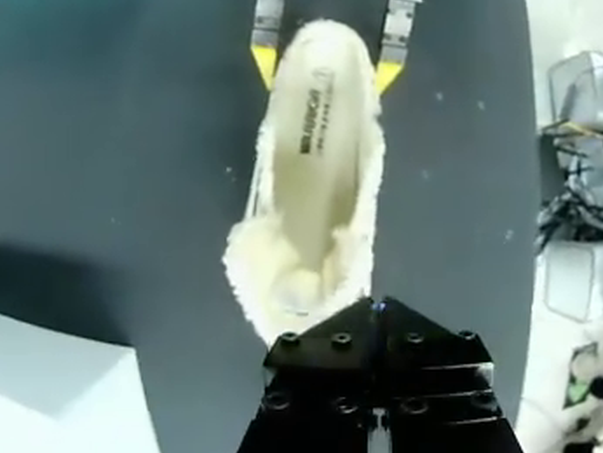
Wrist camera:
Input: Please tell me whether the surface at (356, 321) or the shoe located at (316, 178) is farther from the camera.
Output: shoe located at (316, 178)
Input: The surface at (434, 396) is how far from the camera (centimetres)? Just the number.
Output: 7.2
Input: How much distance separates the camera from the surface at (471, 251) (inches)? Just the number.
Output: 12.3
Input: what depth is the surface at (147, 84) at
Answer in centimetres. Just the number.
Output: 29.6
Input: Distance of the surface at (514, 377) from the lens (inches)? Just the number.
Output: 12.7
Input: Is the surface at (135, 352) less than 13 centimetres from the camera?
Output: No.
